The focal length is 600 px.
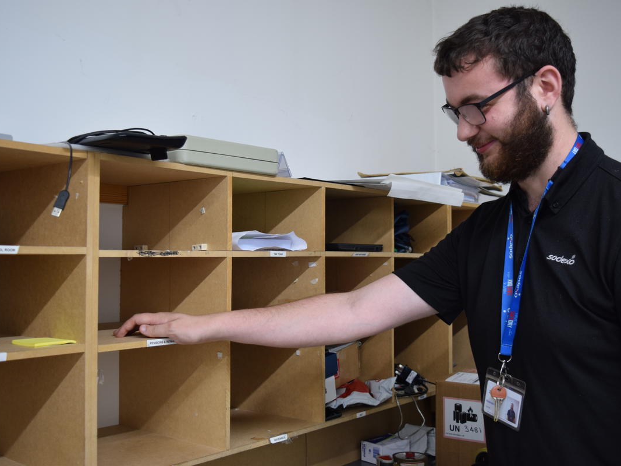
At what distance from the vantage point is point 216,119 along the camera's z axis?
8.27 feet

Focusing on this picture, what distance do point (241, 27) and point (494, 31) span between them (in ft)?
5.10

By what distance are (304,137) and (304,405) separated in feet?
4.32

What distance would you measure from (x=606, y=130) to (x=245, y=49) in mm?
2061

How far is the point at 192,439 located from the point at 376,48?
2399mm

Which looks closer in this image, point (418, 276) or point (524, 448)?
point (524, 448)

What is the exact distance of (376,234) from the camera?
101 inches

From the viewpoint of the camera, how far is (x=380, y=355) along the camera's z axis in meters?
2.57

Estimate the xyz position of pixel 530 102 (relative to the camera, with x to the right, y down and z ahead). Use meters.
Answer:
(0.48, -0.29, 1.29)

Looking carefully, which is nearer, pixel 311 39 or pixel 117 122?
pixel 117 122

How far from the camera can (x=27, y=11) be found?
6.43ft

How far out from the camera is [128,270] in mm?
2129

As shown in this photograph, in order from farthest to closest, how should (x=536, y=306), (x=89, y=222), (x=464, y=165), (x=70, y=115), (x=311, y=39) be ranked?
1. (x=464, y=165)
2. (x=311, y=39)
3. (x=70, y=115)
4. (x=89, y=222)
5. (x=536, y=306)

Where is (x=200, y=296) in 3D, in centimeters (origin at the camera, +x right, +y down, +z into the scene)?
(-34, 20, 187)

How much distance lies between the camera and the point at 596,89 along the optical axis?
3343 mm

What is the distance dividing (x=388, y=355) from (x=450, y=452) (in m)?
0.52

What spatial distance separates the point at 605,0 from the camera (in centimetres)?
334

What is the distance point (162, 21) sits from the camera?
234 centimetres

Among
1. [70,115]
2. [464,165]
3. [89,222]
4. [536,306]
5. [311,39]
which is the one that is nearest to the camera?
[536,306]

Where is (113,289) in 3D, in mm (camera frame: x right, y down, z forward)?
(-704, 202, 2140)

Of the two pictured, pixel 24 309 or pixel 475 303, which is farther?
pixel 24 309

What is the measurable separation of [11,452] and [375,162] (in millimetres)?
2273

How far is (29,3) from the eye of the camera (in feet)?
6.45
